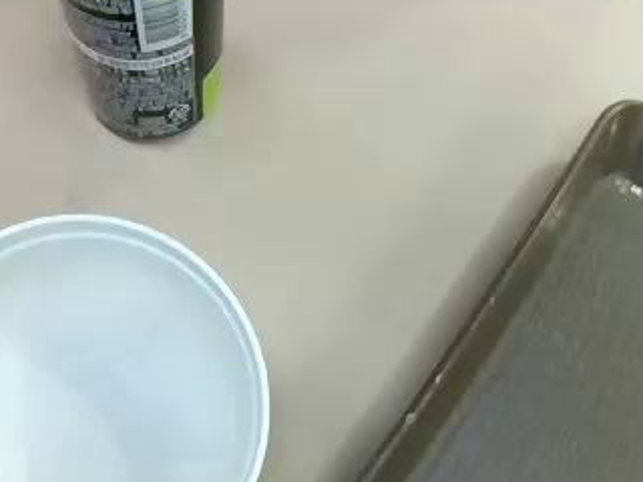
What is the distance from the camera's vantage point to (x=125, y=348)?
243mm

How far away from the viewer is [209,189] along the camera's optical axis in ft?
0.877

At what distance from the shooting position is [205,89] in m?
0.251

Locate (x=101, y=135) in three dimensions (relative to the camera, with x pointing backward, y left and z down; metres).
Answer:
(-0.268, 0.083, -0.042)

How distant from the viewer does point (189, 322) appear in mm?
228

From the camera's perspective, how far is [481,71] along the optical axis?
11.90 inches

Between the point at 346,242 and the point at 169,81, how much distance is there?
0.087 metres

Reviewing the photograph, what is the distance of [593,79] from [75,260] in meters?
0.235

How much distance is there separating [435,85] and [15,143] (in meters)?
0.169

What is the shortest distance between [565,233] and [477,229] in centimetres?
3.8

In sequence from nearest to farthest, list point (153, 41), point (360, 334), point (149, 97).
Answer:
point (153, 41) < point (149, 97) < point (360, 334)

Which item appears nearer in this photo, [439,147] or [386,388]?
[386,388]

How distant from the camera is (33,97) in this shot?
0.882ft

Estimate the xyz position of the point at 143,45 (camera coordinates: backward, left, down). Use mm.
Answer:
(-207, 52, -59)

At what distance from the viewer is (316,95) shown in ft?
0.938

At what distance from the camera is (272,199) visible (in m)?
0.269

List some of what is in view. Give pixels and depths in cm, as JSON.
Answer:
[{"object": "grey-blue bowl", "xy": [77, 400], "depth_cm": 23.6}]
